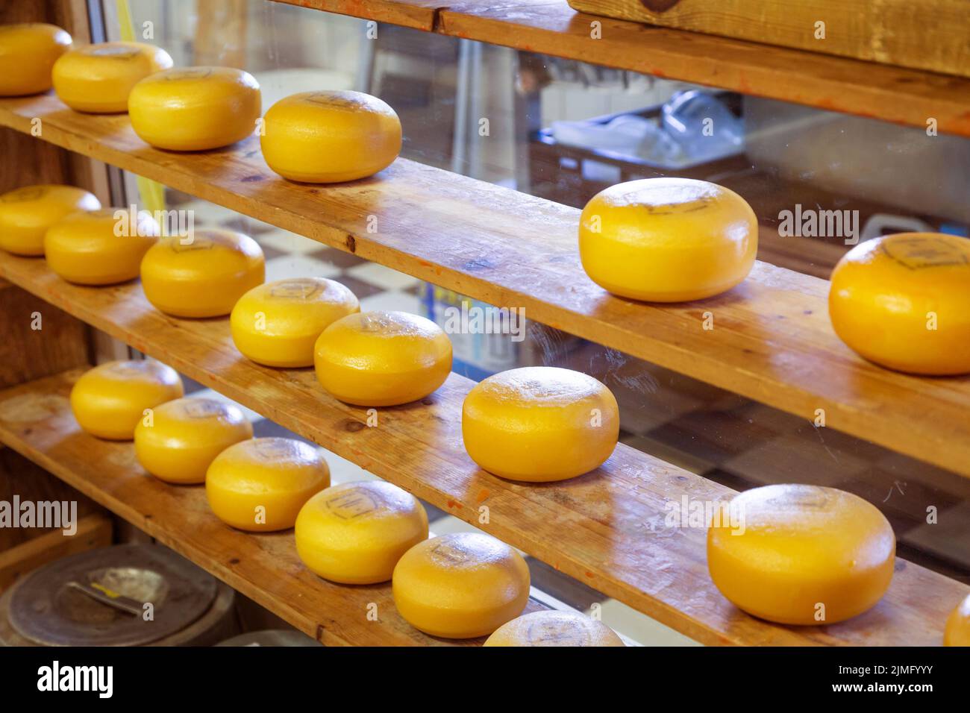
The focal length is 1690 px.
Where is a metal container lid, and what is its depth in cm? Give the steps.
Pixel: (110, 599)
Endpoints: (9, 610), (216, 587)
Span in pixels = sqrt((216 - 9)^2 + (610 - 587)^2) = 208 px
Actual span: about 41.2 cm
Distance from the camera = focal length * actual span / span in pixels = 1690 * 41.2 / 208 = 334.8 cm
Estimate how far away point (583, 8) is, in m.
2.204
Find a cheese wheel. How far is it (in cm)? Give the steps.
Pixel: (800, 553)
Endpoints: (707, 549), (893, 558)
Span in pixels = sqrt((893 - 707)^2 + (558 - 549)^2) = 186 px
Actual span: about 24.3 cm
Distance from the camera = focal length * actual span / span in pixels = 1690 * 24.3 / 186 = 220.8 cm
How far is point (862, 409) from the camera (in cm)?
200.1
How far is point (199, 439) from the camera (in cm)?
308.5
